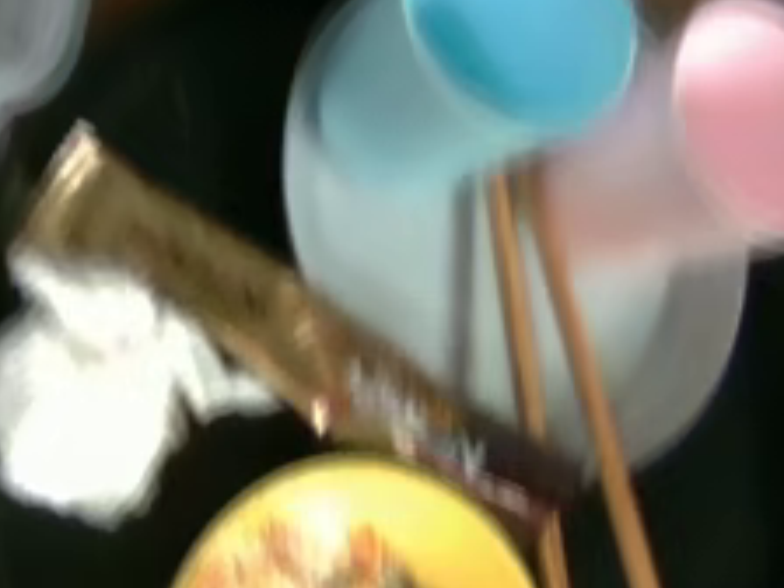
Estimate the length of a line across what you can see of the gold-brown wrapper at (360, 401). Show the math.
Actual span: about 19.0 cm
Edges: (42, 180), (536, 523)
Span in the image = sqrt((536 - 42)^2 + (523 - 180)^2) = 601 px
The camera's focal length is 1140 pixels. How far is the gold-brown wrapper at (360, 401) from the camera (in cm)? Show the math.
Depth = focal length * actual span / span in the image = 1140 * 19.0 / 601 = 36.0 cm
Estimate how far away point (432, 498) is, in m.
0.339
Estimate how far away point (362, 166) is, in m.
0.390
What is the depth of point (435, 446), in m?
0.358
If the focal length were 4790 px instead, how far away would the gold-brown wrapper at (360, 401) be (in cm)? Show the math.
Depth = focal length * actual span / span in the image = 4790 * 19.0 / 601 = 151.4 cm
